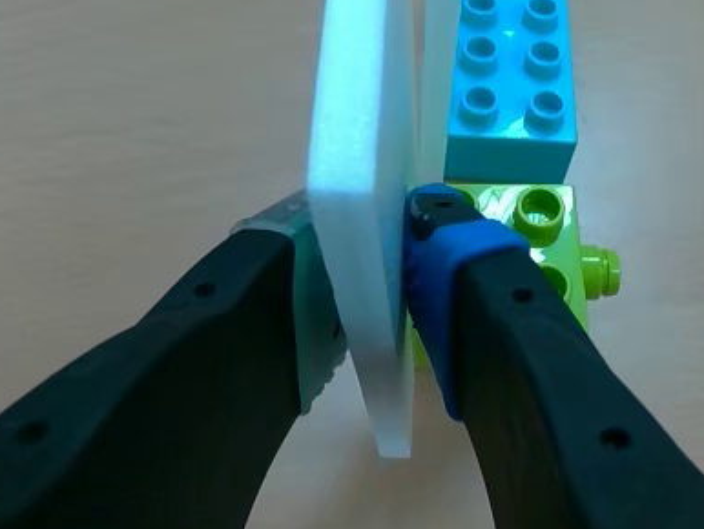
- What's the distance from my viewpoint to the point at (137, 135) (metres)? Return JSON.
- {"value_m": 0.205}
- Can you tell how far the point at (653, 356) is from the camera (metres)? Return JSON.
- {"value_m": 0.164}
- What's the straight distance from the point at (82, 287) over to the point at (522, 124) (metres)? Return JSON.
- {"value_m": 0.115}
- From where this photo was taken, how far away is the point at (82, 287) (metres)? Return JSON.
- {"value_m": 0.186}
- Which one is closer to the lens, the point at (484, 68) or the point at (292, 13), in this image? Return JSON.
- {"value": "point at (484, 68)"}
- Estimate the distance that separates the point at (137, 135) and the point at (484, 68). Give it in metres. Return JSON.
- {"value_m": 0.098}
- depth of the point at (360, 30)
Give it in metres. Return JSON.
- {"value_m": 0.076}
